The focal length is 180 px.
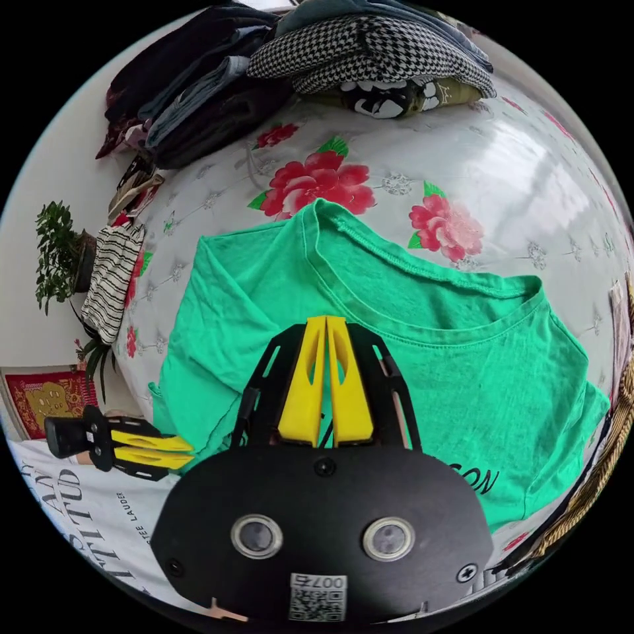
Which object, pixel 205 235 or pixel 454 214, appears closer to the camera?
pixel 454 214

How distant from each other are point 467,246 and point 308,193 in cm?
18.7

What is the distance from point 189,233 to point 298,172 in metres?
0.210

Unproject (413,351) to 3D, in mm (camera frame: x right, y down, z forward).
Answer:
(83, 25, 146)

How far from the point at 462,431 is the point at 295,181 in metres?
0.338

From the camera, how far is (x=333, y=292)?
17.3cm

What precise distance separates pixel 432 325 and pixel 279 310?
5.80 inches

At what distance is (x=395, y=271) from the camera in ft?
0.519

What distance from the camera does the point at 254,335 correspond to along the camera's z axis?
18.6 centimetres

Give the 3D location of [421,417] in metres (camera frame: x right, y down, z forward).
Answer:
(0.096, 0.087, 0.141)

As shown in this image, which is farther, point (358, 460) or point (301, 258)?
point (301, 258)

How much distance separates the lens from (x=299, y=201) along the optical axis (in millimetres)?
195

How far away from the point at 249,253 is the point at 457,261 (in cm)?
22.5

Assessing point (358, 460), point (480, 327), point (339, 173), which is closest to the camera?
point (358, 460)

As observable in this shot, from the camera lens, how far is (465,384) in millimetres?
129

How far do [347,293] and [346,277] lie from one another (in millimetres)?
16

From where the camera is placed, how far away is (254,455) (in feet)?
0.152

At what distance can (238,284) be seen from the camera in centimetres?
19.1

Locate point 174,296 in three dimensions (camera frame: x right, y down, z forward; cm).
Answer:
(-24.4, -4.5, 25.9)

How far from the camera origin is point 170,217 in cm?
28.8

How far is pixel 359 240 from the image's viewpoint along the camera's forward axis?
0.548ft

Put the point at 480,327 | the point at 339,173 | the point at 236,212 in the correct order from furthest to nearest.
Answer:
the point at 236,212 → the point at 339,173 → the point at 480,327

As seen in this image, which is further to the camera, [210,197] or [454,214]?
[210,197]
